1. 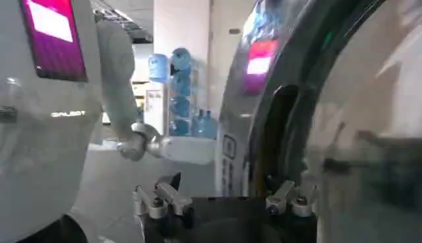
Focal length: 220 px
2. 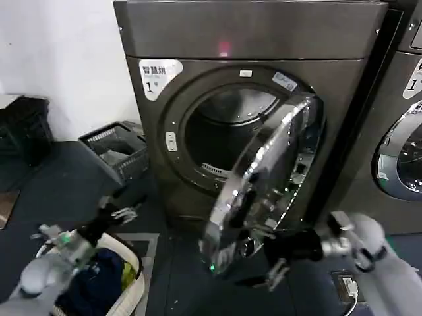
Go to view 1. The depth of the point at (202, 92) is 10 ft.
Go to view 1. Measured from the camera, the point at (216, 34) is 10 ft away.
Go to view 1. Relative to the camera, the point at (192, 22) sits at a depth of 10 ft.
